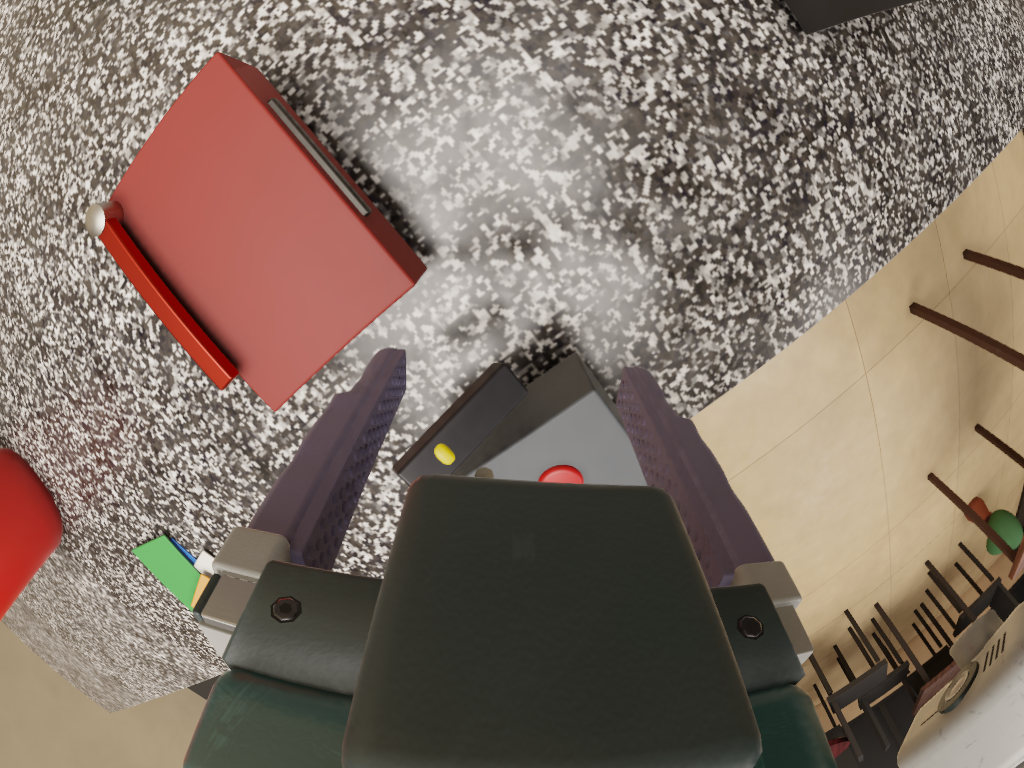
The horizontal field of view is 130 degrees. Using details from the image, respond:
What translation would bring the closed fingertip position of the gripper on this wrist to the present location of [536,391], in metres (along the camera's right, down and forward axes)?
(0.015, 0.007, 0.116)

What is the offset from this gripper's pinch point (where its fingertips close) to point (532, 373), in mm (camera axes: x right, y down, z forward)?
(14, -5, 158)

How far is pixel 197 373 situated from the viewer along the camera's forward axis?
31.2 centimetres

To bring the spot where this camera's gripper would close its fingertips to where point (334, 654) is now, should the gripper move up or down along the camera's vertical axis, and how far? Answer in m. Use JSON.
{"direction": "down", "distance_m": 0.037}

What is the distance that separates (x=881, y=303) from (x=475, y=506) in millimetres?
1832

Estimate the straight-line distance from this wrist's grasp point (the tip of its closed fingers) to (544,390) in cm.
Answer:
11.2

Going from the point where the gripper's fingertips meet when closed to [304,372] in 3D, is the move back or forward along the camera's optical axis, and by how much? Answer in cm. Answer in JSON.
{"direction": "forward", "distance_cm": 6.9}

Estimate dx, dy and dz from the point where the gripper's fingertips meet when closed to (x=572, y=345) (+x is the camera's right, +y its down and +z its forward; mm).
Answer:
(42, -25, 151)

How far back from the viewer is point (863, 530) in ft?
5.717

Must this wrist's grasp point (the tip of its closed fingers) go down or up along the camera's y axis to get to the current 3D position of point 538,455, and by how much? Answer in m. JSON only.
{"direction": "down", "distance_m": 0.043}

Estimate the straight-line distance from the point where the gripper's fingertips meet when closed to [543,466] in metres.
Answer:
0.104

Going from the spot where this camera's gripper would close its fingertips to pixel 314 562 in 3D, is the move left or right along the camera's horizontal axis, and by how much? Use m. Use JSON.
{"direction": "left", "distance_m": 0.040}

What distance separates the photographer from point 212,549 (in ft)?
1.291

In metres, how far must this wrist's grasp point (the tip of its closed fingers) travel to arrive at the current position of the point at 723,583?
0.108

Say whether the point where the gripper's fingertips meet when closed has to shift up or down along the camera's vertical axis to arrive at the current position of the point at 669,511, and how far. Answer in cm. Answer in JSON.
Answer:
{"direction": "down", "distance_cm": 1.7}

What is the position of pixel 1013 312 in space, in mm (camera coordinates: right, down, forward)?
(2608, -372, 1276)

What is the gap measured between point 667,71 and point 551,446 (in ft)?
0.846

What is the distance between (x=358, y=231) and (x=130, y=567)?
572 mm

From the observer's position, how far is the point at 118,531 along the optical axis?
386 millimetres

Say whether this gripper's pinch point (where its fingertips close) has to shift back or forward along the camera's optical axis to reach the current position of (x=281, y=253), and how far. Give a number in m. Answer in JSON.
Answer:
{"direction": "forward", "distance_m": 0.041}
